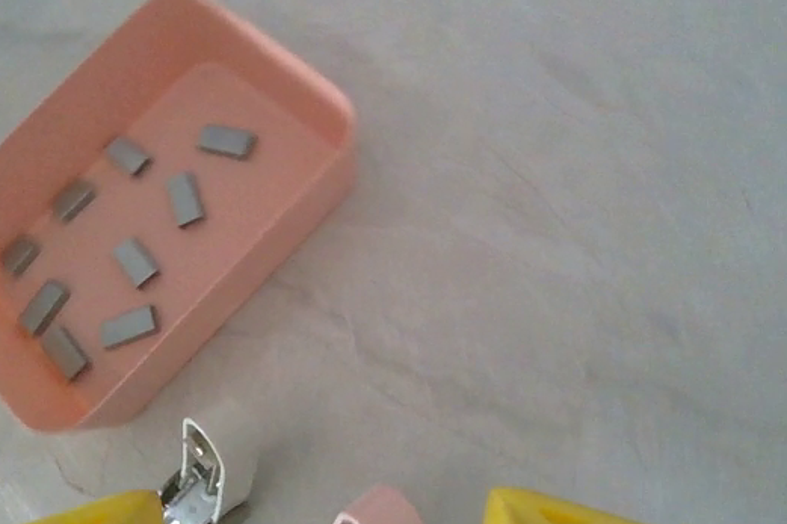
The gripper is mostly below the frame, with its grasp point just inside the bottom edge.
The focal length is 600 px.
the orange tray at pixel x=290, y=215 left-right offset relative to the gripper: 1.0 centimeters to the left
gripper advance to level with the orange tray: 15.5 centimeters
